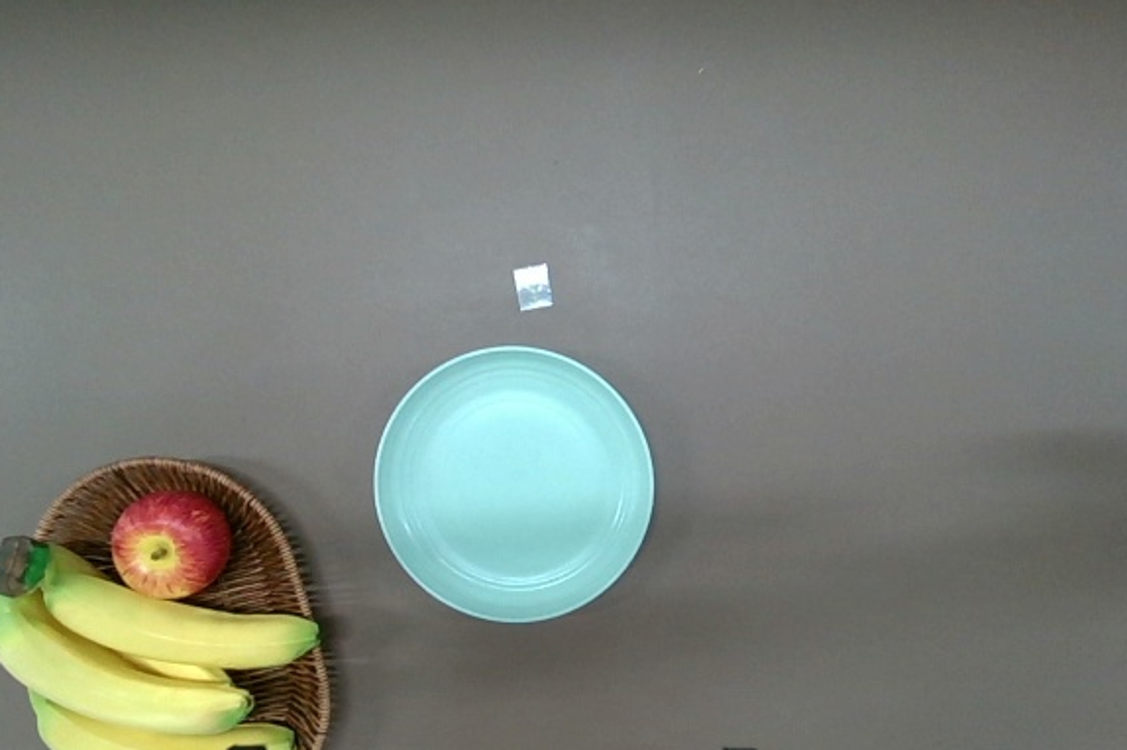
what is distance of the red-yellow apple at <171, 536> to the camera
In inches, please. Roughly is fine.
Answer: 20
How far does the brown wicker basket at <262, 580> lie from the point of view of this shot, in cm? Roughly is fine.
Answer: 57
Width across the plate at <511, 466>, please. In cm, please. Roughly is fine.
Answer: 20
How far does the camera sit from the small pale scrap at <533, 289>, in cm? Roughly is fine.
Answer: 54
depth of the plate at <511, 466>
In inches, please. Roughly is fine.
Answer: 22
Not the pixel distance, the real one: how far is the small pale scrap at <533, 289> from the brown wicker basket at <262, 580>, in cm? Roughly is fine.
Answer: 30
